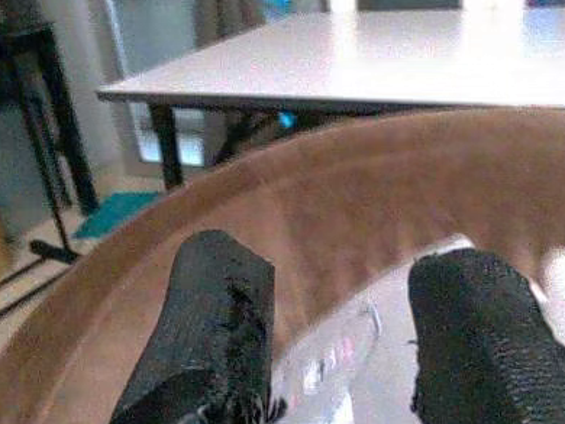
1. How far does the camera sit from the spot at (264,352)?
3.0 inches
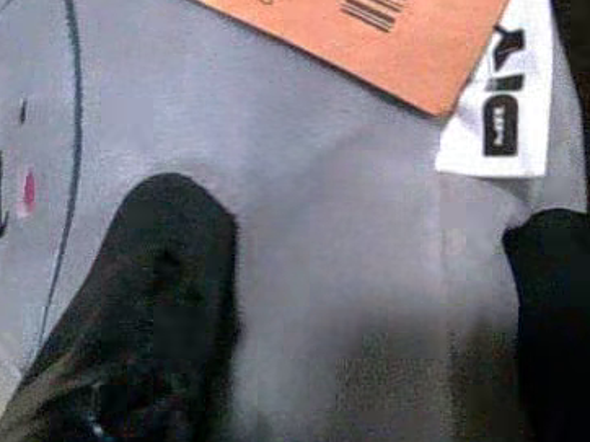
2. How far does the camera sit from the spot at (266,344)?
3.3 inches
